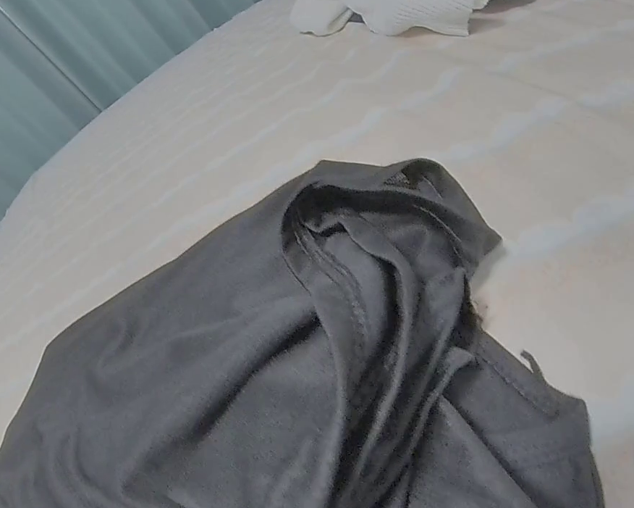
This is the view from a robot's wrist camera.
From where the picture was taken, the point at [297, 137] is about 30 centimetres away.
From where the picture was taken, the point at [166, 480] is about 11 centimetres away.
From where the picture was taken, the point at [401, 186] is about 16 centimetres away.
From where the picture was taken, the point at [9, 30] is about 114 centimetres away.
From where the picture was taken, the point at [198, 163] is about 37 centimetres away.
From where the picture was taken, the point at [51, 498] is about 13 centimetres away.
